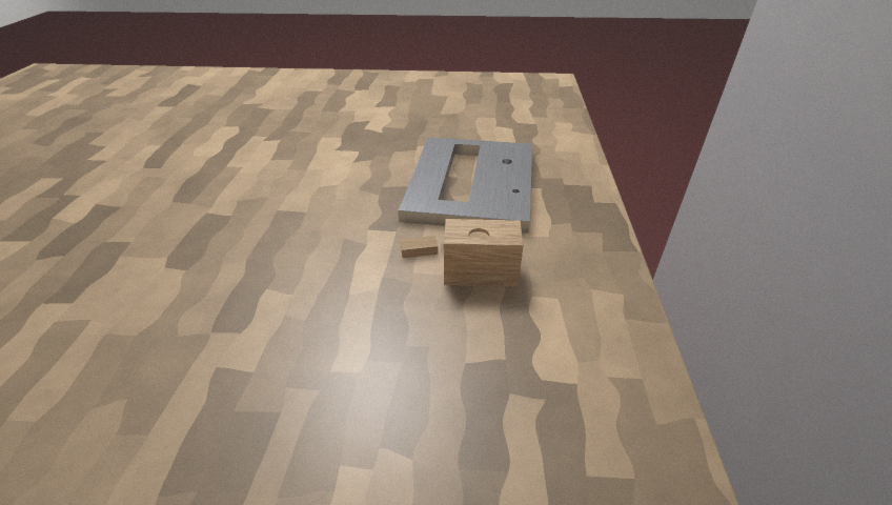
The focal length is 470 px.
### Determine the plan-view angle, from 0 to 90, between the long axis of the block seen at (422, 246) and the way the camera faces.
81°

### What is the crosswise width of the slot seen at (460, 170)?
4 centimetres

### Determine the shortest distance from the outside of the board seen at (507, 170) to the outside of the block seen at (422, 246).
4 centimetres

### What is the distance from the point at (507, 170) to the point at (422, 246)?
19 centimetres

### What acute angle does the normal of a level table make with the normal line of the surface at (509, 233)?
0°

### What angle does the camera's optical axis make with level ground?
40°

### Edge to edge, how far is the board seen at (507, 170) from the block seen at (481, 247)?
5 centimetres

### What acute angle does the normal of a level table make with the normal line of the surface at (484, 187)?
0°

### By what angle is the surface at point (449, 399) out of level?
0°

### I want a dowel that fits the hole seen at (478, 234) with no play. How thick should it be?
2 centimetres

